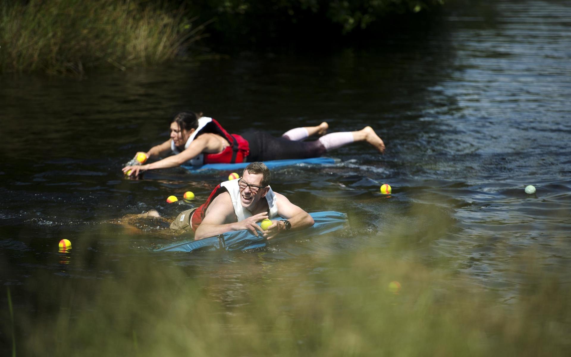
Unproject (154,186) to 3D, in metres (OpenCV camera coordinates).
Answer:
(-1.78, 0.11, 17.56)

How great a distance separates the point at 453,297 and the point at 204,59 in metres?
31.9

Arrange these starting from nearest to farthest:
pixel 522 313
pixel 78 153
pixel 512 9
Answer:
pixel 522 313 < pixel 78 153 < pixel 512 9

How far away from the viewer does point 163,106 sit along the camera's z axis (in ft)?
91.2

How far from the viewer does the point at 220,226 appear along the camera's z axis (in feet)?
40.3

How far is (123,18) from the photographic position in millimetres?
34187

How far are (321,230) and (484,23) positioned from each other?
47.5 metres

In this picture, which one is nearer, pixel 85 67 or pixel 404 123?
pixel 404 123

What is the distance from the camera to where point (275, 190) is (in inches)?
677

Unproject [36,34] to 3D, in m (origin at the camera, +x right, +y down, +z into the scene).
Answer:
(-5.99, -3.48, 31.16)

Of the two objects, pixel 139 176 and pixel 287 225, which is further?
pixel 139 176

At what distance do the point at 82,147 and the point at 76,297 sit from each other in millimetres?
11037

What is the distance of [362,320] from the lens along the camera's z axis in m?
9.13

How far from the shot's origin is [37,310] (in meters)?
9.94

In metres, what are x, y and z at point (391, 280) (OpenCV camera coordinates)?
(0.89, 0.86, 10.84)

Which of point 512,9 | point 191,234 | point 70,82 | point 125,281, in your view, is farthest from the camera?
point 512,9

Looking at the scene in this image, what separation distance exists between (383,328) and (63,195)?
27.6ft

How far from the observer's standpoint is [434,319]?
8977mm

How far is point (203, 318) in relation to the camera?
9.53 metres

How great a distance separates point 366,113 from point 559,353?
19.0m

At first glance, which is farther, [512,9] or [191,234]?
[512,9]

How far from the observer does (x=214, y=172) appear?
1844cm

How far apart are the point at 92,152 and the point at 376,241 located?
8.48m
